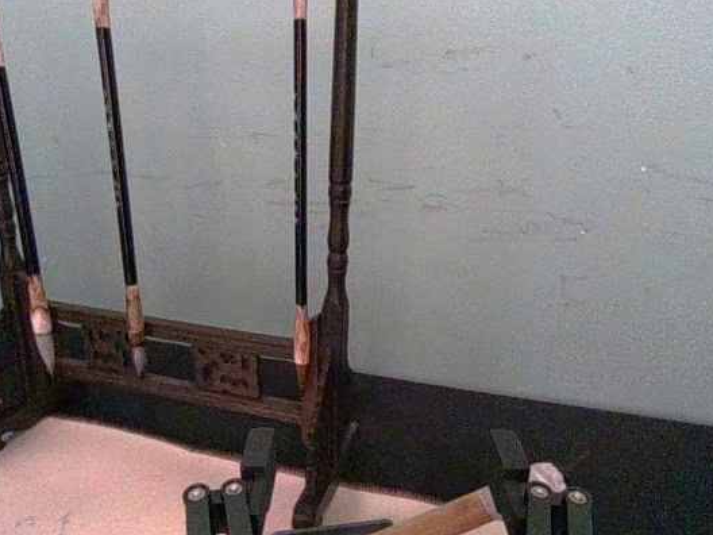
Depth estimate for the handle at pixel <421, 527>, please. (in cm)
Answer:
21.4 cm
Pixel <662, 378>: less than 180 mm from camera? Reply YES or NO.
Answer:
NO
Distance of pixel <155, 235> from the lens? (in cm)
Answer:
53.6 cm
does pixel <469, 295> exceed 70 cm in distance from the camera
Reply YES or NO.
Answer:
NO
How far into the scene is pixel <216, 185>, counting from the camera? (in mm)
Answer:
499 mm
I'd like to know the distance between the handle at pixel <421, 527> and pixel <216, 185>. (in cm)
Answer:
37.3 cm
